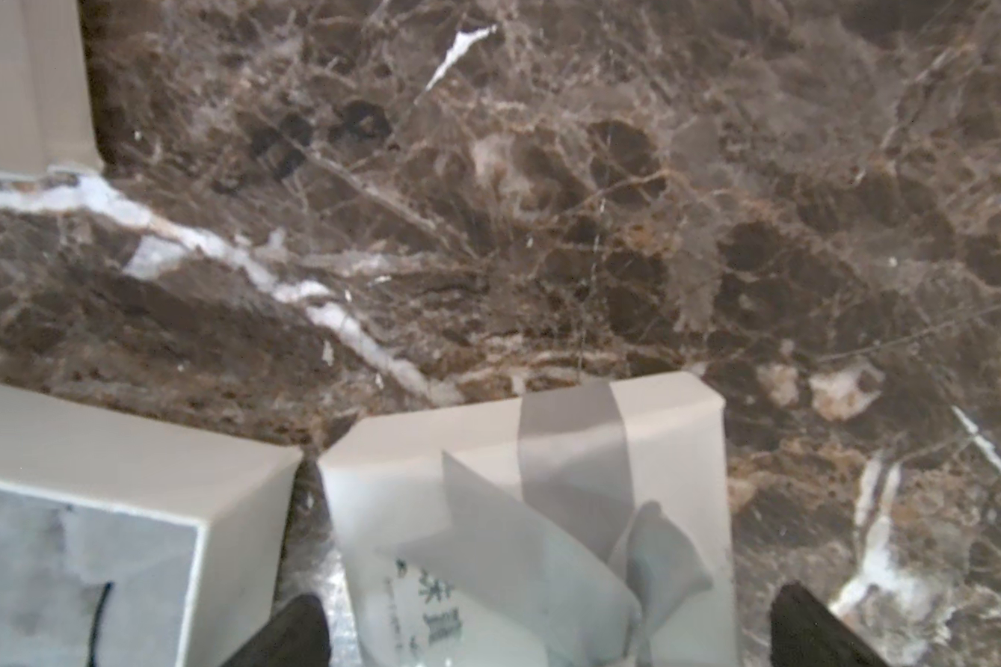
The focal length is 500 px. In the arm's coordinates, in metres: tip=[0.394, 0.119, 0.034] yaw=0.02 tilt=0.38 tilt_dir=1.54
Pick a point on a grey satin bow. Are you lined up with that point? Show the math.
Grey satin bow: at (565, 567)
Spot straight below the gripper: (550, 618)
Error right in the picture ≈ 0.002 m
Error up in the picture ≈ 0.014 m
Picture right, in the arm's axes = (cos(yaw), sin(yaw)) = (cos(0.02), sin(0.02)) = (1.000, 0.020)
Picture up, in the arm's axes = (-sin(yaw), cos(yaw)) = (-0.020, 1.000)
Move = error right × picture right + error up × picture up = 0.002 × (1.000, 0.020) + 0.014 × (-0.020, 1.000) = (0.002, 0.014) m
New position = tip + move = (0.394, 0.119) + (0.002, 0.014) = (0.396, 0.133) m
Distance to move = √(0.002² + 0.014²) = 0.014 m
Lined up (within 0.02 m)? 0.014 < 0.02, so yes
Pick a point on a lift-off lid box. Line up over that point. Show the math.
Lift-off lid box: at (66, 429)
Spot straight below the gripper: (550, 618)
Error right in the picture ≈ -0.095 m
Error up in the picture ≈ 0.032 m
Picture right, in the arm's axes = (cos(yaw), sin(yaw)) = (cos(0.02), sin(0.02)) = (1.000, 0.020)
Picture up, in the arm's axes = (-sin(yaw), cos(yaw)) = (-0.020, 1.000)
Move = error right × picture right + error up × picture up = -0.095 × (1.000, 0.020) + 0.032 × (-0.020, 1.000) = (-0.096, 0.030) m
New position = tip + move = (0.394, 0.119) + (-0.096, 0.030) = (0.298, 0.149) m
Distance to move = √((-0.096)² + 0.030²) = 0.101 m
Lined up before moving (within 0.02 m)? 0.101 ≥ 0.02, so no
